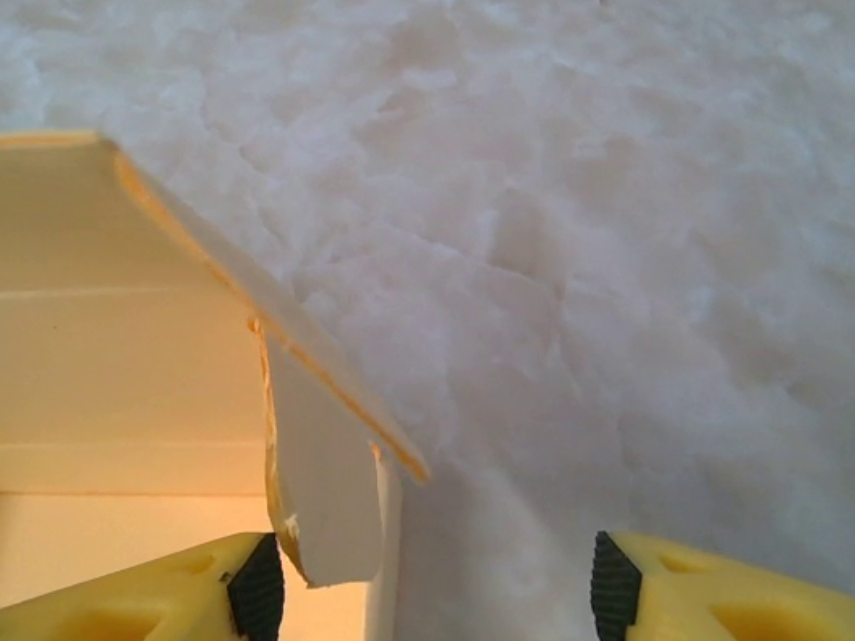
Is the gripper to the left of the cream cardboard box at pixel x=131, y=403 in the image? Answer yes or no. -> no
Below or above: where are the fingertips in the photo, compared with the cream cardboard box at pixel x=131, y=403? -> below
